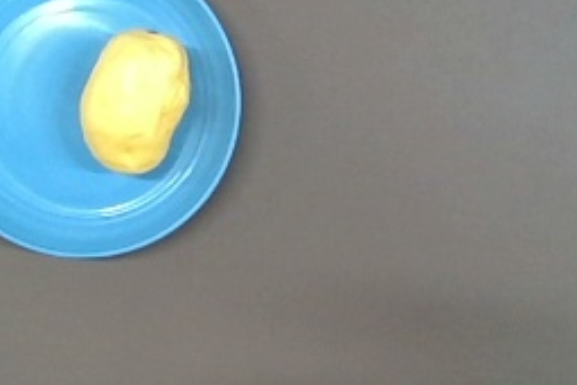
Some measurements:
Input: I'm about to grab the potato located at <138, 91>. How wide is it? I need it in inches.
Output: Roughly 2.3 in.
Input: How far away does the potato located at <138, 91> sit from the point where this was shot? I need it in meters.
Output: Approximately 0.519 m.
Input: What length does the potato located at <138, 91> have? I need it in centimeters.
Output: Roughly 8.8 cm at its longest.
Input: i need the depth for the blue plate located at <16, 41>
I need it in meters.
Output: 0.551 m from the camera.
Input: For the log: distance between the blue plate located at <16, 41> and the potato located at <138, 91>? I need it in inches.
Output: I get 3.7 in.
